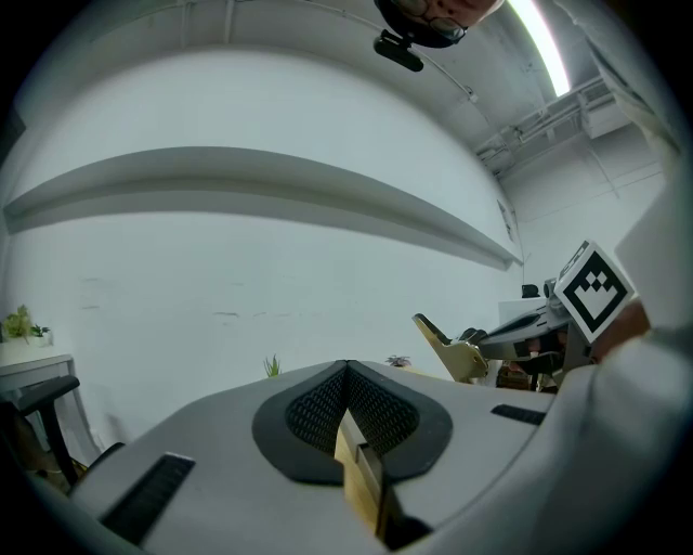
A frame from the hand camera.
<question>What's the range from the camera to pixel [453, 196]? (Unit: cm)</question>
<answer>85.9 centimetres</answer>
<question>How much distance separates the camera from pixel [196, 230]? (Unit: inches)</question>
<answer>17.1 inches</answer>
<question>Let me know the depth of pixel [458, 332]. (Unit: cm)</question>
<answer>90.3 centimetres</answer>
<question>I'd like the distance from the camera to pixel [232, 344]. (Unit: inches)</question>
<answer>17.2 inches</answer>
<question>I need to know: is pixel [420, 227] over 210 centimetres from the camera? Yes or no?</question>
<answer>no</answer>
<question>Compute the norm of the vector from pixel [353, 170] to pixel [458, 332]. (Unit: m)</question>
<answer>1.083 metres</answer>
